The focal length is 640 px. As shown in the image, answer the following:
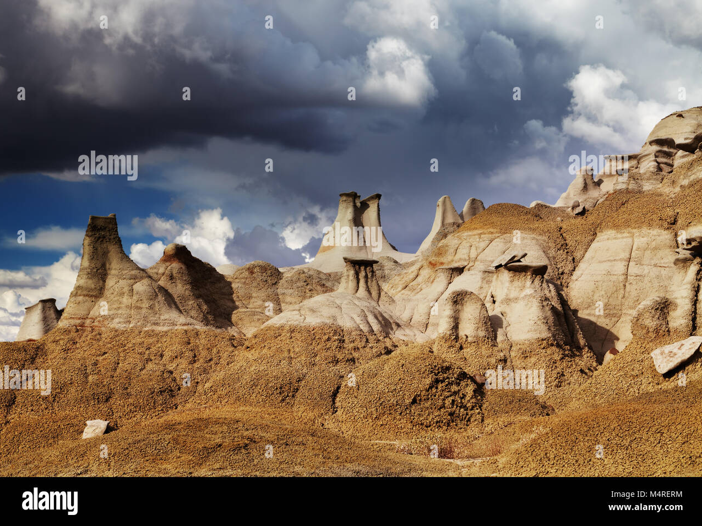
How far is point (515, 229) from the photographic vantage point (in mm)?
33481

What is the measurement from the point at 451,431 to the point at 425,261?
1826 centimetres

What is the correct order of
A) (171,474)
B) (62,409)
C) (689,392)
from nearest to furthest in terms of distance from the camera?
(171,474)
(689,392)
(62,409)

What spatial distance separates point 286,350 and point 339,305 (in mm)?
4326

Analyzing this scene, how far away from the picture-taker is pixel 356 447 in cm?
1614

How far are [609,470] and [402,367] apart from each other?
895 cm

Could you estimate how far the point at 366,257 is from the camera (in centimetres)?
5690

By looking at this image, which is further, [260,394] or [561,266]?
[561,266]

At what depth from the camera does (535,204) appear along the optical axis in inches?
1478

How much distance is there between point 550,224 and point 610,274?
5142 millimetres

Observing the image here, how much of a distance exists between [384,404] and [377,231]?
38424 mm

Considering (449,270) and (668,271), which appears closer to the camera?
(668,271)

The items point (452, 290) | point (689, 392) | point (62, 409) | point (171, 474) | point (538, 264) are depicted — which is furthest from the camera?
point (452, 290)

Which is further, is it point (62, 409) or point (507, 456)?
point (62, 409)

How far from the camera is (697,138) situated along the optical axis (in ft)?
120

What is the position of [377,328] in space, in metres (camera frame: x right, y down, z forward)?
(1.13, 2.74, 26.64)

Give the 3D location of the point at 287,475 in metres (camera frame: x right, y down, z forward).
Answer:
(-1.25, 4.17, 12.45)

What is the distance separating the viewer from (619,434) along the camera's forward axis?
1345 centimetres

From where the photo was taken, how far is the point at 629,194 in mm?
32438

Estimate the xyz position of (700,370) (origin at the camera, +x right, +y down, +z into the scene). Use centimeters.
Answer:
(1034, 319, 1879)

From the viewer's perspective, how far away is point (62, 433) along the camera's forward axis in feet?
62.6

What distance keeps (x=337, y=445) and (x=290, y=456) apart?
2.09 meters
